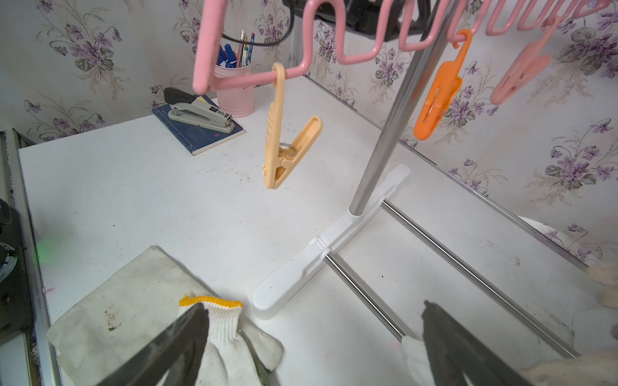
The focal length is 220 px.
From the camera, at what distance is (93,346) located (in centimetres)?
23.2

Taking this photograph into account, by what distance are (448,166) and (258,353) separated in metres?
0.584

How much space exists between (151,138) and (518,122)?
2.557 ft

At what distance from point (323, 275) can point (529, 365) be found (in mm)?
308

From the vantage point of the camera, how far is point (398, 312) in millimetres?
323

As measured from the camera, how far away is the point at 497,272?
15.40 inches

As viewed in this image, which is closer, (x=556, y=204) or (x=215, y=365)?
(x=215, y=365)

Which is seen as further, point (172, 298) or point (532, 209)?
point (532, 209)

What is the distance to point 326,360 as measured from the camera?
0.274 metres

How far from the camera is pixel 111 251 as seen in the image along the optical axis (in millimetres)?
317

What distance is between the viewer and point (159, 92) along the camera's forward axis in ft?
1.865

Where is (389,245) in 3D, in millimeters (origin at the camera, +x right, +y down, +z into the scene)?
(142, 90, 393)

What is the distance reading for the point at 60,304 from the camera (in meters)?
0.270

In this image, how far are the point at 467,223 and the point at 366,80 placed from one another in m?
0.451

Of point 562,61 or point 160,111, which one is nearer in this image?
point 562,61

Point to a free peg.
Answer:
(284, 147)

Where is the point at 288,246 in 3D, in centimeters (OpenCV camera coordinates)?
(-3.7, 8.5, 36.2)

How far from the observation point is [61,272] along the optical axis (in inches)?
11.48
